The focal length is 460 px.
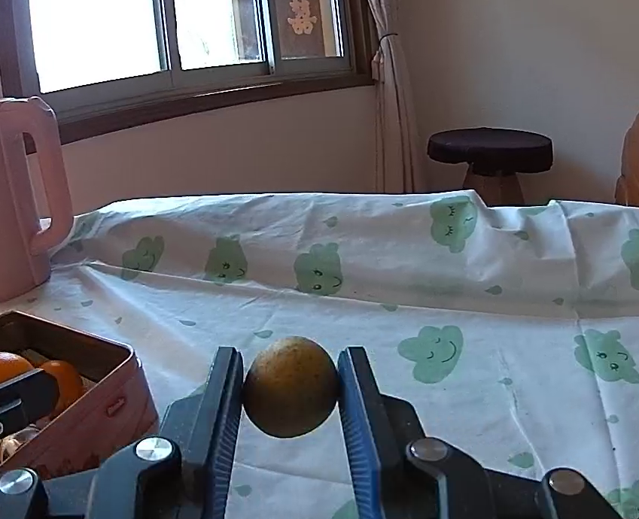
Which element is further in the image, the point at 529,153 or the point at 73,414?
the point at 529,153

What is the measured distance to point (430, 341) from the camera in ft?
1.044

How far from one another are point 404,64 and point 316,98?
1.969 ft

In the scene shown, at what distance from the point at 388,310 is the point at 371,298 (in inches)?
0.90

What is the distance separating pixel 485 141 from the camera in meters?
1.939

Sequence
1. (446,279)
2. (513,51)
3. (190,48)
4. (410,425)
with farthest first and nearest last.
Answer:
(513,51) > (190,48) > (446,279) > (410,425)

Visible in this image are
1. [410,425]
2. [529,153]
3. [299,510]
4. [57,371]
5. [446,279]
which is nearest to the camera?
[410,425]

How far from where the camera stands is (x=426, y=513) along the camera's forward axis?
68 mm

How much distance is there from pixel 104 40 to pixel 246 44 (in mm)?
660

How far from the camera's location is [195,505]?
67 millimetres

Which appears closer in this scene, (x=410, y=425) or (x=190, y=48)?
(x=410, y=425)

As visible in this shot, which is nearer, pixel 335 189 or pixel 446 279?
pixel 446 279

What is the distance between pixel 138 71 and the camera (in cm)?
136.1

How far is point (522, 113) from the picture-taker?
85.48 inches

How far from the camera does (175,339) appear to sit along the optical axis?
0.331 metres

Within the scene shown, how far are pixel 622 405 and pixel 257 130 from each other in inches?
64.77

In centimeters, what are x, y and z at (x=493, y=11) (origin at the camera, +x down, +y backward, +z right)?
(-127.6, -204.3, 93.3)

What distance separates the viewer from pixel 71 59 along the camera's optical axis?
1151mm

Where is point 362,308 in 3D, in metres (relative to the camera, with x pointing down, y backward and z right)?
(0.039, -0.365, 0.034)

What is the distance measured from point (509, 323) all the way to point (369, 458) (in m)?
0.282

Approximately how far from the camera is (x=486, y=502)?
0.210 ft

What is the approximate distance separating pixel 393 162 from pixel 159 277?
6.769 feet

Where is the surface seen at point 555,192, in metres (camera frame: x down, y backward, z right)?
(-0.340, -2.216, 1.258)
